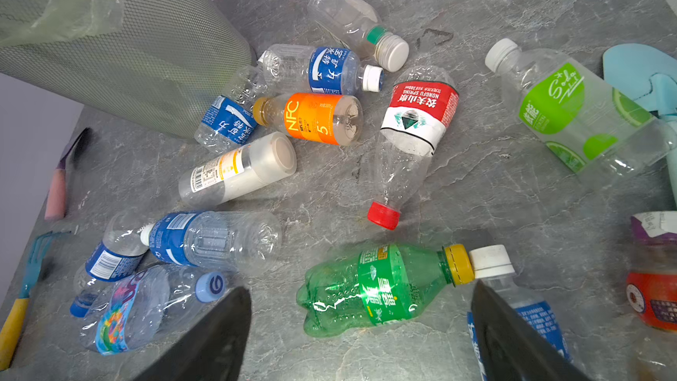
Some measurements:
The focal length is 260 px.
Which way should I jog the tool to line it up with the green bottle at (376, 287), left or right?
Right
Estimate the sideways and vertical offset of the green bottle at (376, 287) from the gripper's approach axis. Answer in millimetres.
Right by 15 millimetres, down by 107 millimetres
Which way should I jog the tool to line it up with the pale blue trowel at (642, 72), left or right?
Right
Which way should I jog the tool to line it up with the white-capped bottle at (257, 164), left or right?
Left
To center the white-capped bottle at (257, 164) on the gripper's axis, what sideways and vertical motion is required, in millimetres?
Left by 124 millimetres, down by 70 millimetres
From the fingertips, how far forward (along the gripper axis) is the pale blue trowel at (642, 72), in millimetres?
179 millimetres
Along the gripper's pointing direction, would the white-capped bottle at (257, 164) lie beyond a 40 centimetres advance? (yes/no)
No
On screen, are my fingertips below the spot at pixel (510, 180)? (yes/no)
Yes
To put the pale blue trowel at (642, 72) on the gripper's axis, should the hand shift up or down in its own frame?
Up
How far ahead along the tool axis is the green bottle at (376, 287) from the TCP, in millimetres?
86 millimetres
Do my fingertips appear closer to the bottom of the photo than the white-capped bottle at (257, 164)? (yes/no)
Yes
